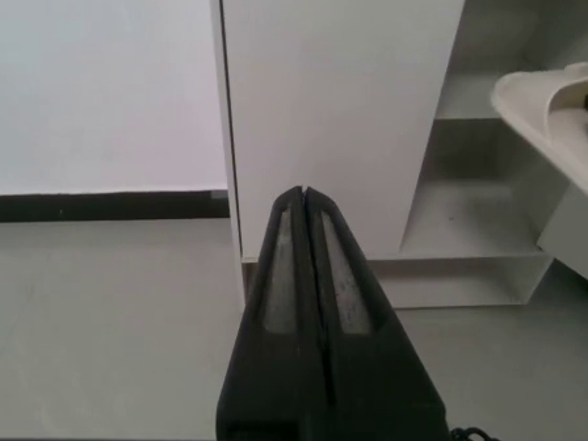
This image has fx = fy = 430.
The spot at pixel (x=339, y=193) is further than the spot at pixel (x=260, y=109) by how much? 2.9 inches
What's farther from the viewpoint: the spot at pixel (x=567, y=278) or the spot at pixel (x=398, y=120)? The spot at pixel (x=567, y=278)
Would you say the spot at pixel (x=418, y=103) sits under 10 inches away from the camera? True or false? False
